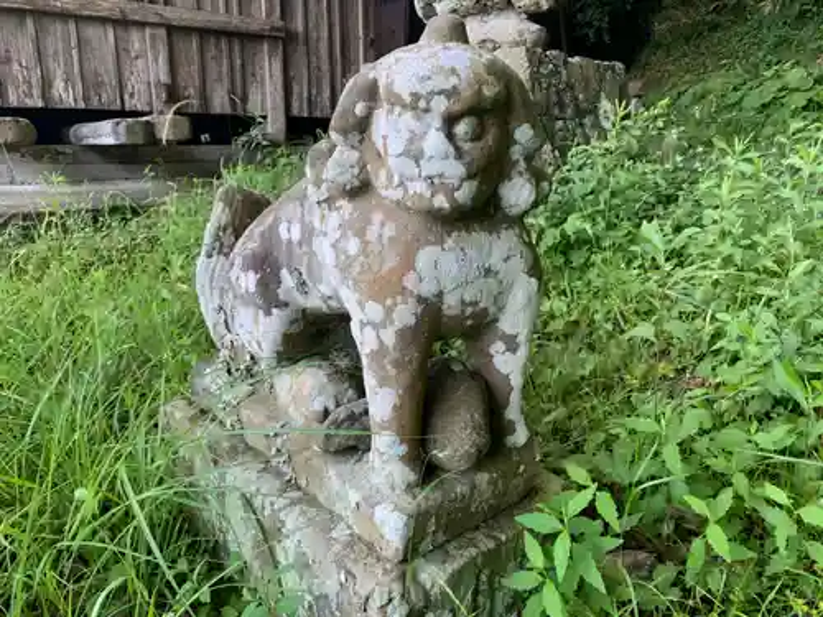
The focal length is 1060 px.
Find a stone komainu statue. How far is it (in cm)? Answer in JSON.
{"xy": [394, 241], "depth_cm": 128.0}
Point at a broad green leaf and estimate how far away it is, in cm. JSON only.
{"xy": [789, 380], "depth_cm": 152.7}
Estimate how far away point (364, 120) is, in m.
1.27
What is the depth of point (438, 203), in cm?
124.7
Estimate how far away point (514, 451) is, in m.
1.43
